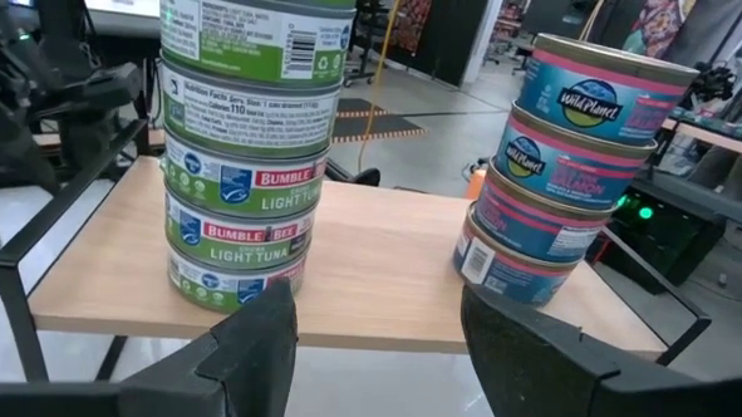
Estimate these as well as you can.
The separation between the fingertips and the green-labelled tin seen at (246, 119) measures 9.4 centimetres.
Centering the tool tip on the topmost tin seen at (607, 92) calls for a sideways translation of 12.4 centimetres to the right.
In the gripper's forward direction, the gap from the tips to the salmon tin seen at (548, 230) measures 14.2 centimetres.
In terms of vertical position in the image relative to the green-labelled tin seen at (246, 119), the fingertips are further down.
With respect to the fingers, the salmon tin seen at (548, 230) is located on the right.
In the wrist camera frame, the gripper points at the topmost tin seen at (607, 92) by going up.
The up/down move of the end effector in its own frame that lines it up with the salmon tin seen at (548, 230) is 3.5 centimetres down.
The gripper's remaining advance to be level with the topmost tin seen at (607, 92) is 12.3 centimetres.
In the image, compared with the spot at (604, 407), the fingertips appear higher.
